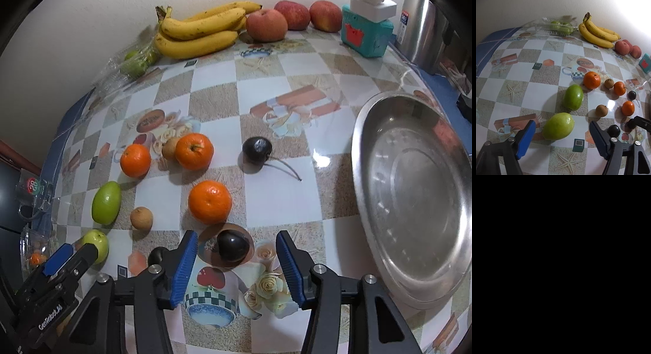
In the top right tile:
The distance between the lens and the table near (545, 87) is 190 millimetres.
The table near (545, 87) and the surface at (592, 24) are 335 millimetres apart.
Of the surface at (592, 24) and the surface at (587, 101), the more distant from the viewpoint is the surface at (592, 24).
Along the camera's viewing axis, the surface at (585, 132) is 149 millimetres out.
